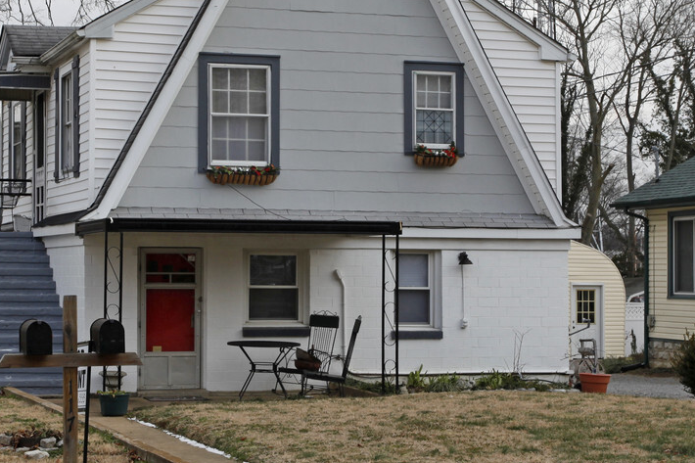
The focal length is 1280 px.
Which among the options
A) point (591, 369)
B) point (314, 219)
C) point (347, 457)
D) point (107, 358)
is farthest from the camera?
point (591, 369)

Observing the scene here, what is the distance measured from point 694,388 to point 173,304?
24.2 feet

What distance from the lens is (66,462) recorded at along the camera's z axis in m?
9.01

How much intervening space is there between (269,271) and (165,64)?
3.35 meters

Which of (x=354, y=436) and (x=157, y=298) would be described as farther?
(x=157, y=298)

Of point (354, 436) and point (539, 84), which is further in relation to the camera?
point (539, 84)

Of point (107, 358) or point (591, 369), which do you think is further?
point (591, 369)

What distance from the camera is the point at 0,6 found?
24927mm

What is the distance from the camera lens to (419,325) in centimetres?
1927

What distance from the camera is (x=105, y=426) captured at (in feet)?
44.4

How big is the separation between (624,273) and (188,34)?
134ft

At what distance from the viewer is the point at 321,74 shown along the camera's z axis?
18.6 m

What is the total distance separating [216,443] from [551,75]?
1061cm

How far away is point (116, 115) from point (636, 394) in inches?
345

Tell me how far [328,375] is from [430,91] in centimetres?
467

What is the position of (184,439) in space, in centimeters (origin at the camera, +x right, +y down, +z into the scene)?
(-161, 206, 1272)

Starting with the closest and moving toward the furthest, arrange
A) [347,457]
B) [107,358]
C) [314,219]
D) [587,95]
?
[107,358] → [347,457] → [314,219] → [587,95]

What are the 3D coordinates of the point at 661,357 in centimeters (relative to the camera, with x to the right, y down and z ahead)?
(667, 268, 2754)

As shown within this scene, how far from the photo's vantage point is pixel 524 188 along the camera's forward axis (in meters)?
19.6

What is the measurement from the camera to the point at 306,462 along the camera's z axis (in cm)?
1092

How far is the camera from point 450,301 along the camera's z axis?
19199 millimetres

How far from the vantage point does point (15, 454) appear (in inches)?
438

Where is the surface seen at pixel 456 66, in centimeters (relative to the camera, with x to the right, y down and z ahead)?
(164, -249, 1920)
